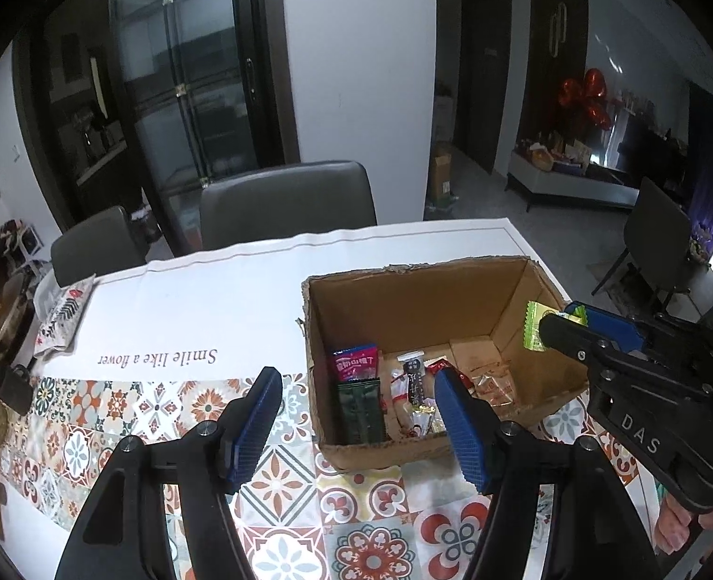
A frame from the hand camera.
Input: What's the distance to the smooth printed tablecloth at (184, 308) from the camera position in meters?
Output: ~0.430 meters
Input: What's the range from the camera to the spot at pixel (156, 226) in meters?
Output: ~1.802 meters
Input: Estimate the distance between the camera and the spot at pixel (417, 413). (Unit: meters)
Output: ~0.274 meters
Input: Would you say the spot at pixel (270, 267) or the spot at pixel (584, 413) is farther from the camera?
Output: The spot at pixel (270, 267)
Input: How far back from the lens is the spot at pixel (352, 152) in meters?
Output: ~1.161 meters
